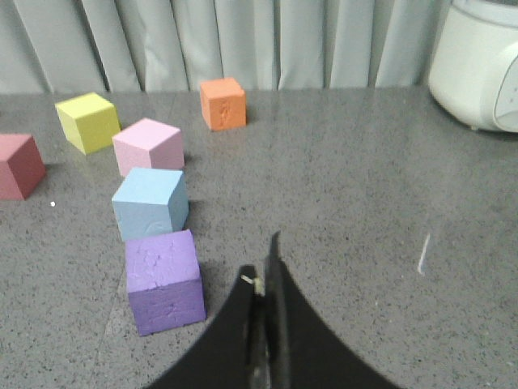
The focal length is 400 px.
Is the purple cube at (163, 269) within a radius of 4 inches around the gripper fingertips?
no
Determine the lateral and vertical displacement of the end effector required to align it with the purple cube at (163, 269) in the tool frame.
3.2 inches to the left and 4.4 inches down
